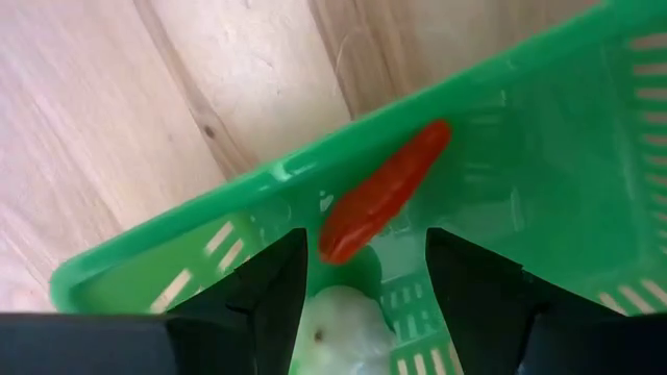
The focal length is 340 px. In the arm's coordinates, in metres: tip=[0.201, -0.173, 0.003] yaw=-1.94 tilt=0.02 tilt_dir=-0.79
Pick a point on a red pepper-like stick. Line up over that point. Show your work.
Red pepper-like stick: pixel (369, 204)
Where the gripper would land: (367, 249)
Error right in the picture ≈ 0.000 m
Error up in the picture ≈ 0.016 m
Picture right, in the arm's axes = (cos(yaw), sin(yaw)) = (cos(-1.94), sin(-1.94)) = (-0.361, -0.933)
Picture up, in the arm's axes = (-sin(yaw), cos(yaw)) = (0.933, -0.361)
Move = error right × picture right + error up × picture up = 0.000 × (-0.361, -0.933) + 0.016 × (0.933, -0.361) = (0.015, -0.006) m
Goal = tip + move = (0.201, -0.173) + (0.015, -0.006) = (0.216, -0.179) m
Distance to move = √(0.015² + (-0.006)²) = 0.016 m
Lined up already (within 0.02 m)? 0.016 < 0.02, so yes
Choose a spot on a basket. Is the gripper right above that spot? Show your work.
Basket: pixel (543, 186)
Where the gripper would land: (367, 249)
Error right in the picture ≈ 0.059 m
Error up in the picture ≈ 0.019 m
Picture right, in the arm's axes = (cos(yaw), sin(yaw)) = (cos(-1.94), sin(-1.94)) = (-0.361, -0.933)
Picture up, in the arm's axes = (-sin(yaw), cos(yaw)) = (0.933, -0.361)
Move = error right × picture right + error up × picture up = 0.059 × (-0.361, -0.933) + 0.019 × (0.933, -0.361) = (-0.004, -0.062) m
Goal = tip + move = (0.201, -0.173) + (-0.004, -0.062) = (0.197, -0.235) m
Distance to move = √((-0.004)² + (-0.062)²) = 0.062 m
Lined up (within 0.02 m)? 0.062 ≥ 0.02, so no
